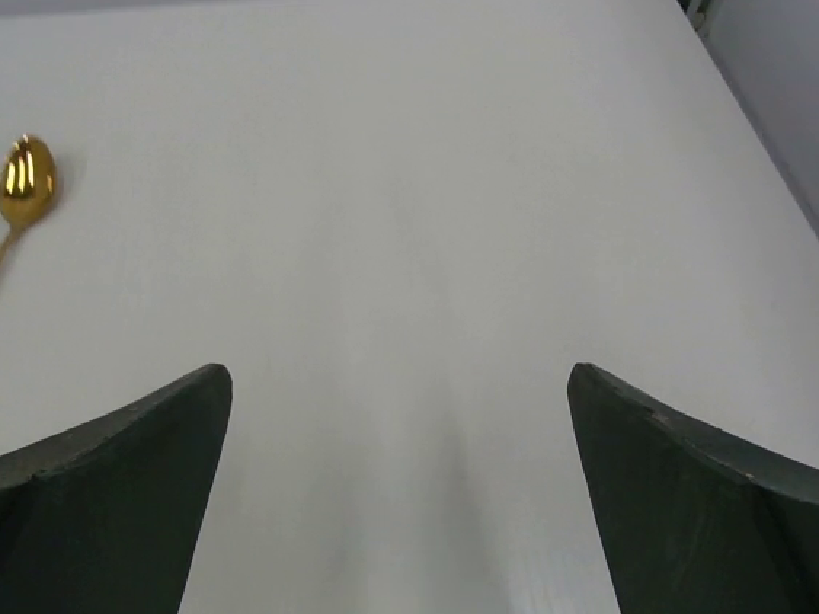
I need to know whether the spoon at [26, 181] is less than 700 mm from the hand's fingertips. yep
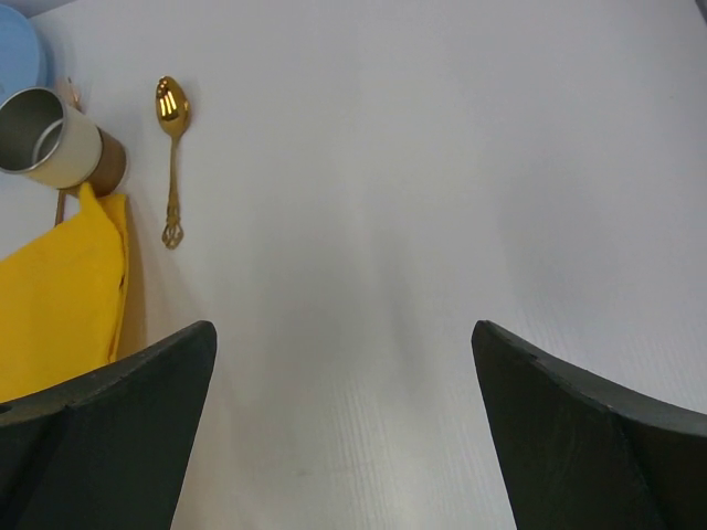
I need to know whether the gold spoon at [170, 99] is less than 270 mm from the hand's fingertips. nope
